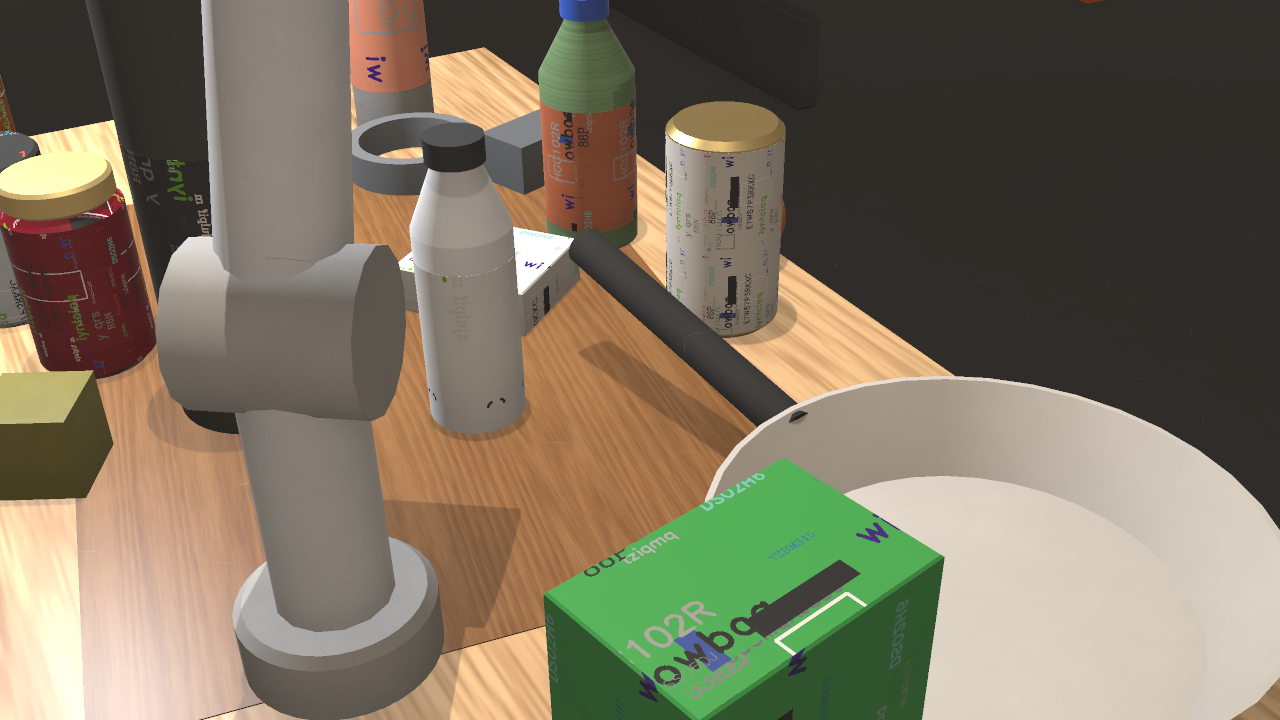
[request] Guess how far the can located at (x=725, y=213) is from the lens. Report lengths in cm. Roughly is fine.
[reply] 73 cm, roughly.
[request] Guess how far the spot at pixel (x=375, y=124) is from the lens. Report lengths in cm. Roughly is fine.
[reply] 100 cm, roughly.
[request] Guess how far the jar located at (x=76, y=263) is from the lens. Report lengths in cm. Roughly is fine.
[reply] 71 cm, roughly.
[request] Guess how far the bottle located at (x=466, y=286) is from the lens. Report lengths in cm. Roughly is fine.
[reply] 65 cm, roughly.
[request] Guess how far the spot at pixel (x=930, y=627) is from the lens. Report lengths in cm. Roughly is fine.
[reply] 38 cm, roughly.
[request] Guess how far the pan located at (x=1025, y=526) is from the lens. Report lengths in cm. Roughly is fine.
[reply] 62 cm, roughly.
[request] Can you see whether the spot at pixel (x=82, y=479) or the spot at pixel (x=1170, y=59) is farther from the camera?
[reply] The spot at pixel (x=1170, y=59) is the more distant one.
